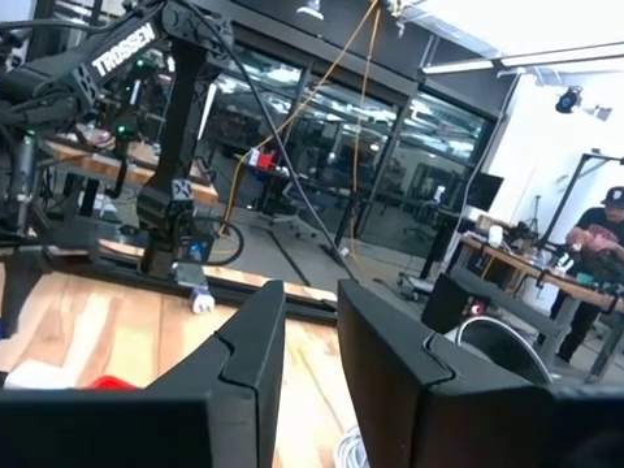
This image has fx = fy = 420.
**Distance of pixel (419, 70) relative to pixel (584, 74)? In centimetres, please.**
157.2

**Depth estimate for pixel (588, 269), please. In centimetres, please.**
320.9

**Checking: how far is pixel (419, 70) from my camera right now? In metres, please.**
4.730

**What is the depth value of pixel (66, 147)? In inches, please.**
58.4

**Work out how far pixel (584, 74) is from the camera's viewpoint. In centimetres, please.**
433.9

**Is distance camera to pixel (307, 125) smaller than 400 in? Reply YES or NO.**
YES

